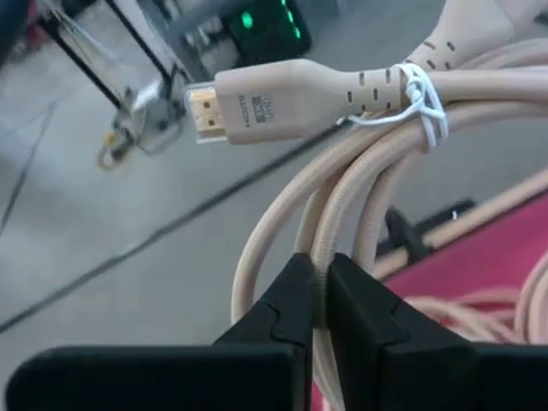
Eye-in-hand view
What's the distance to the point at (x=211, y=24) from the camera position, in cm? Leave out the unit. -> 256.9
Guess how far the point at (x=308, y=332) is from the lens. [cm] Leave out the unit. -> 6.3
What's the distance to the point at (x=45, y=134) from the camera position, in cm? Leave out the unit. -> 437.4
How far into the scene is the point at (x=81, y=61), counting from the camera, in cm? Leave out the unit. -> 297.8
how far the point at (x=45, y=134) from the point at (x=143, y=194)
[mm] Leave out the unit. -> 2691
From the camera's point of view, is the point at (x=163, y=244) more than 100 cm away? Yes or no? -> yes
